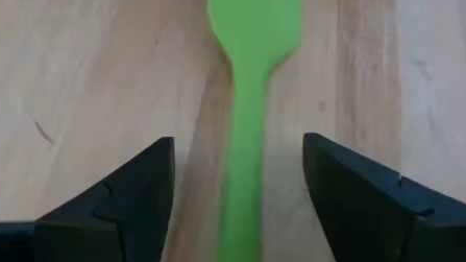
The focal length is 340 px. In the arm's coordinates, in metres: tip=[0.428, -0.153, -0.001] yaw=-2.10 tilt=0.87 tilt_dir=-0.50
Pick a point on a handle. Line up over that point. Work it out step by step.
Handle: at (242, 169)
Spot straight below the gripper: (234, 150)
Gap right in the image ≈ 0.002 m
Gap up in the image ≈ -0.006 m
Image right, in the arm's axes = (cos(yaw), sin(yaw)) = (cos(-2.10), sin(-2.10)) = (-0.505, -0.863)
Image up, in the arm's axes = (-sin(yaw), cos(yaw)) = (0.863, -0.505)
Move = gap right × image right + gap up × image up = 0.002 × (-0.505, -0.863) + (-0.006) × (0.863, -0.505) = (-0.006, 0.001) m
Goal = tip + move = (0.428, -0.153) + (-0.006, 0.001) = (0.422, -0.152) m
Length of the move = √((-0.006)² + 0.001²) = 0.006 m
Lined up already (within 0.02 m)? 0.006 < 0.02, so yes
